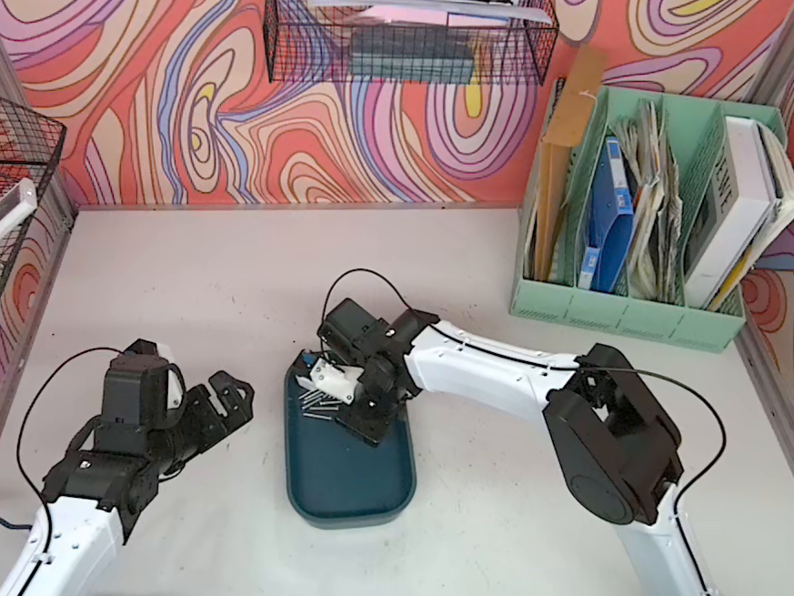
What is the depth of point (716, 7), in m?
0.982
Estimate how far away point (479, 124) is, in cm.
114.6
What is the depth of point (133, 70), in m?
1.054
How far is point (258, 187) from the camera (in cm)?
123.7
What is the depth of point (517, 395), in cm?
59.1
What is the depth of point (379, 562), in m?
0.841
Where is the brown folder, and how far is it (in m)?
(575, 108), 0.879 m
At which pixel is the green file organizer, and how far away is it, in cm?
(618, 214), 91.9 cm
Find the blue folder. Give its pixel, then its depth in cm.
(616, 215), 91.9 cm
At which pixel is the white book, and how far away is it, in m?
(758, 187), 0.884 m
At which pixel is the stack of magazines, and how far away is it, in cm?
(658, 240), 94.4 cm
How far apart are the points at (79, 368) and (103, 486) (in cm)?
21.2
